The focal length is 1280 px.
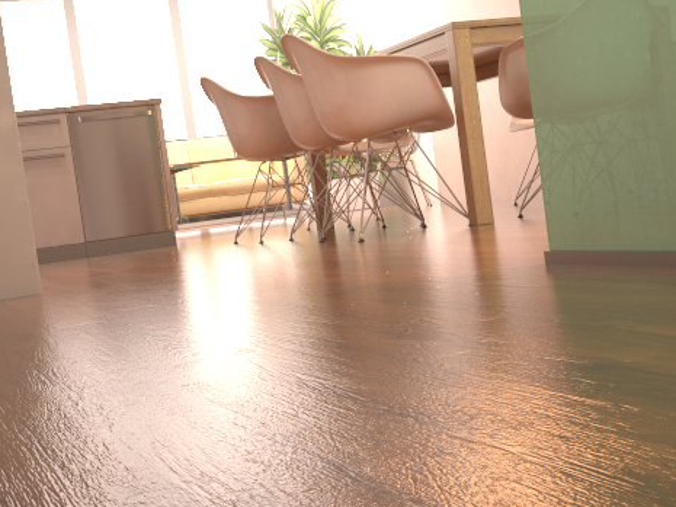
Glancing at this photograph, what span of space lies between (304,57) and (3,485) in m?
4.19

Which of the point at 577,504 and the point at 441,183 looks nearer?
the point at 577,504

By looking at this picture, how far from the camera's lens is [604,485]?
817 millimetres

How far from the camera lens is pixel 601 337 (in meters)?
1.49

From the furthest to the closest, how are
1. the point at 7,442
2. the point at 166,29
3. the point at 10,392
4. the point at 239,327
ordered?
the point at 166,29, the point at 239,327, the point at 10,392, the point at 7,442

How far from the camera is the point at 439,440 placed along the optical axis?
103 centimetres

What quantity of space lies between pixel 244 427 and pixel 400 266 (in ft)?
6.67

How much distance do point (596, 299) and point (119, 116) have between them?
243 inches

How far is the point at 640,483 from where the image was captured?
810 millimetres

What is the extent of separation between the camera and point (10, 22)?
495 inches

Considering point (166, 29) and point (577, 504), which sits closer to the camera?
point (577, 504)

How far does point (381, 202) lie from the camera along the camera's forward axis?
12912mm

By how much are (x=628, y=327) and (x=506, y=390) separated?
37cm

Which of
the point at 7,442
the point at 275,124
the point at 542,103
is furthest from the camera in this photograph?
the point at 275,124

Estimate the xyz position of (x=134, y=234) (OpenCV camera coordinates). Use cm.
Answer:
(-121, -11, 781)

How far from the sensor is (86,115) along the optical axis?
7724 mm

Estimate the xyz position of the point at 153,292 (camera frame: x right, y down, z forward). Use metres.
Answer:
(-0.49, 0.11, 3.50)

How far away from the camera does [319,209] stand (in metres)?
6.97

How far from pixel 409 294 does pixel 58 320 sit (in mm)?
931

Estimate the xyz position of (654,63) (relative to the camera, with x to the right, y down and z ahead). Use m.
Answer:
(0.56, -0.33, 2.22)

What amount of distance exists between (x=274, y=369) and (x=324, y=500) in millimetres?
720

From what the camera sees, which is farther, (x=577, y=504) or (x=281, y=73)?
(x=281, y=73)

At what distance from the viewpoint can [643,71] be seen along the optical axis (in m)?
2.26
